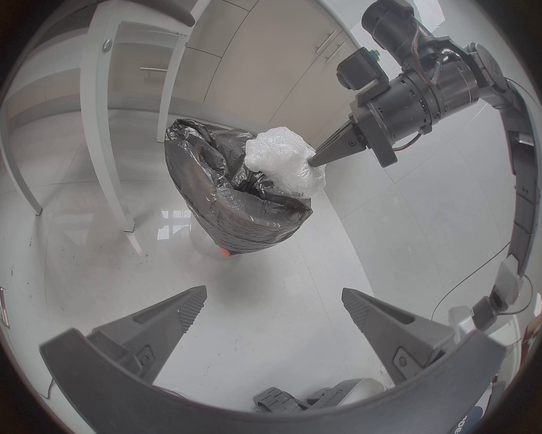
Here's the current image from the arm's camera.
* **range to the surface at (x=257, y=239):** 0.209 meters
* **distance camera to the surface at (x=212, y=272):** 0.343 meters
* **the surface at (x=224, y=258) camera depth:** 0.381 meters
